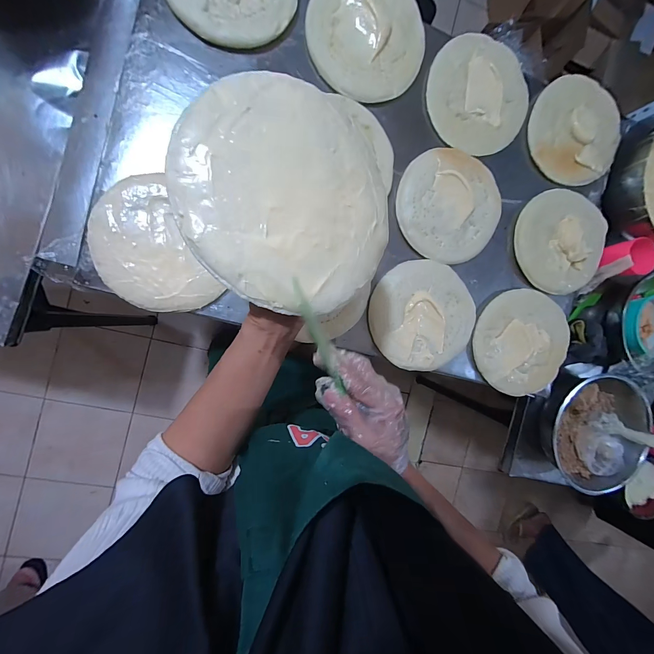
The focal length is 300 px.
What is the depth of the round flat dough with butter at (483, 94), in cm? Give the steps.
Edge pixels: (477, 33), (477, 157)
Actual size ≈ 22.5 cm
Size in pixels = 157 - 33 = 124 px
Distance from the camera = focal length · actual size / size in pixels = 300 · 22.5 / 124 = 54.4 cm
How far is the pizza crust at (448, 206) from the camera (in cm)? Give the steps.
Edge pixels: (448, 148), (448, 265)
Actual size ≈ 21.4 cm
Size in pixels = 265 - 148 = 117 px
Distance from the camera = focal length · actual size / size in pixels = 300 · 21.4 / 117 = 54.9 cm
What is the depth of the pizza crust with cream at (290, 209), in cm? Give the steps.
Edge pixels: (276, 72), (277, 313)
Actual size ≈ 20.3 cm
Size in pixels = √((277 - 276)² + (313 - 72)²) = 241 px
Distance from the camera = focal length · actual size / size in pixels = 300 · 20.3 / 241 = 25.3 cm
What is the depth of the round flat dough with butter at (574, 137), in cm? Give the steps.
Edge pixels: (575, 74), (575, 186)
Actual size ≈ 22.2 cm
Size in pixels = 186 - 74 = 112 px
Distance from the camera = focal length · actual size / size in pixels = 300 · 22.2 / 112 = 59.5 cm
